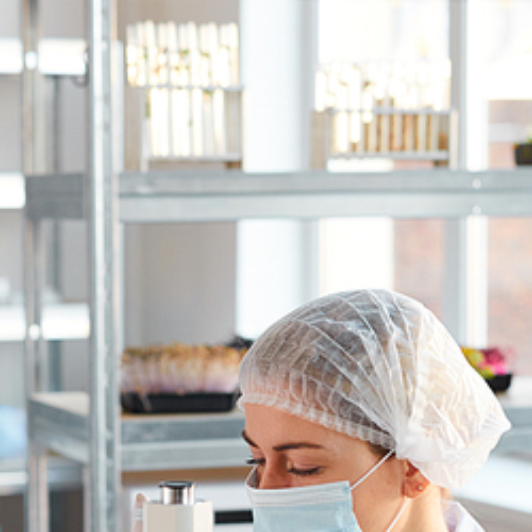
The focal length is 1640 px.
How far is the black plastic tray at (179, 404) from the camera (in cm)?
310.9
